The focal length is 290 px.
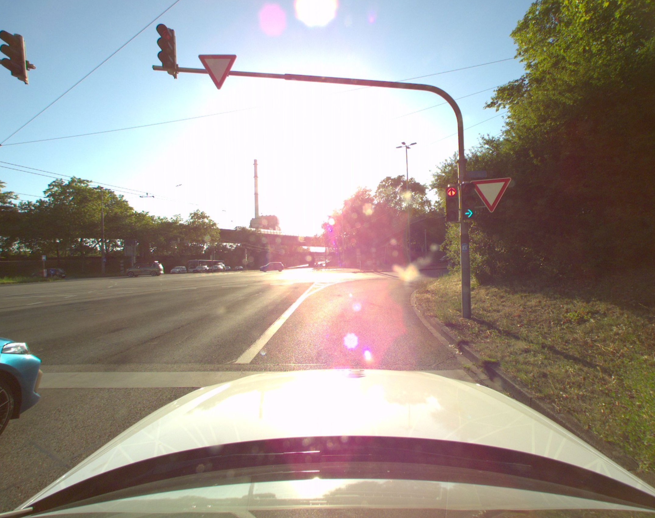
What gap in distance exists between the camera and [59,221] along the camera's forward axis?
56.1 meters

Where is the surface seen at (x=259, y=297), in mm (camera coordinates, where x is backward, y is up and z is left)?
(-12487, -1611, 2823)

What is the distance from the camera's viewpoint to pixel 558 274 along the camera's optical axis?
7.38m

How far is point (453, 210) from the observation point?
6737 mm

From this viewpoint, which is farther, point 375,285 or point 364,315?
point 375,285

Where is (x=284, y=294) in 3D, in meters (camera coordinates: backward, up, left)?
(-13.25, -1.58, 1.88)

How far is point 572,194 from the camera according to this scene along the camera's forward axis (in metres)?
6.63

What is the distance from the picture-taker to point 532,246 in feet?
26.8

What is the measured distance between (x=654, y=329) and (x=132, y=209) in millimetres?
86597

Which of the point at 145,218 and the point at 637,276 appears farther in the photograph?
the point at 145,218

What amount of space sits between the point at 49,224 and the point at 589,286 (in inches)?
3026

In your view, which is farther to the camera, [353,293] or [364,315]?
[353,293]

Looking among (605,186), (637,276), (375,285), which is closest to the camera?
(637,276)

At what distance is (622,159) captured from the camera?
240 inches

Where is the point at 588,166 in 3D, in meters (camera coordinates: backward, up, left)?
(-6.39, 2.03, -5.85)

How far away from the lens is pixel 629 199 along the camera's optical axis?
6.64 metres

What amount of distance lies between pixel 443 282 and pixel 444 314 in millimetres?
8863

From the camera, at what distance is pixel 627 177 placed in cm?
639

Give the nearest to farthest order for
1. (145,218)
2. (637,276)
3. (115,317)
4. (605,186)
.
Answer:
(637,276) < (605,186) < (115,317) < (145,218)

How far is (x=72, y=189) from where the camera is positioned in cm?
5605

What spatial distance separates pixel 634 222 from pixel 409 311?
5.34 m

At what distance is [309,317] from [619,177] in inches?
313

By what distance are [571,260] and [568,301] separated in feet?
5.46
